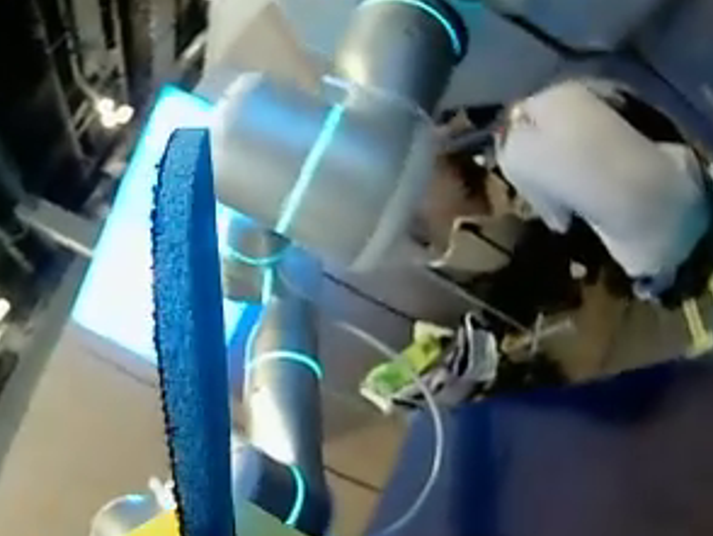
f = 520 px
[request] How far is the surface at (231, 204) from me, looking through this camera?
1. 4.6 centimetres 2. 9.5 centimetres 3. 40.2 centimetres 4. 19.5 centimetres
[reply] 3
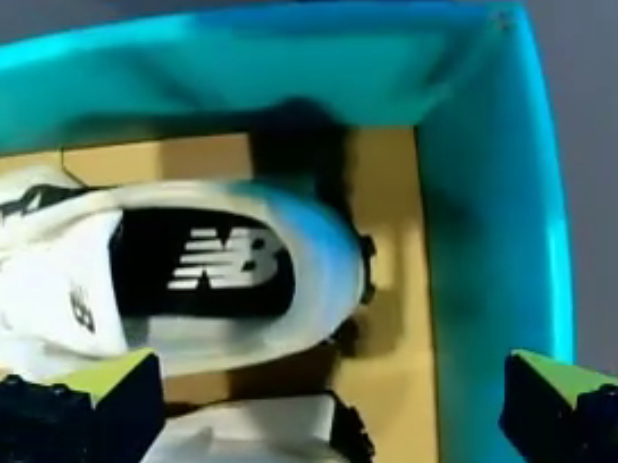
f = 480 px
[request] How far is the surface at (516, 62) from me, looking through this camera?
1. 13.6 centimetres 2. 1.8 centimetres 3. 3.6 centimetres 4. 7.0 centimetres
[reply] 1
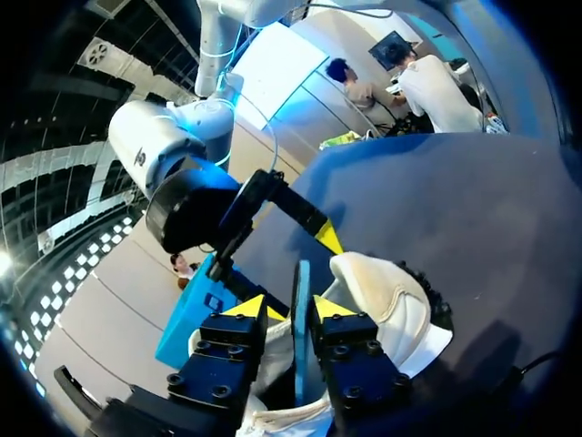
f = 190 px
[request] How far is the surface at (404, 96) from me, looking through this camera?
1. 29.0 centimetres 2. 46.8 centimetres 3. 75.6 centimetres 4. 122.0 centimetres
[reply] 4
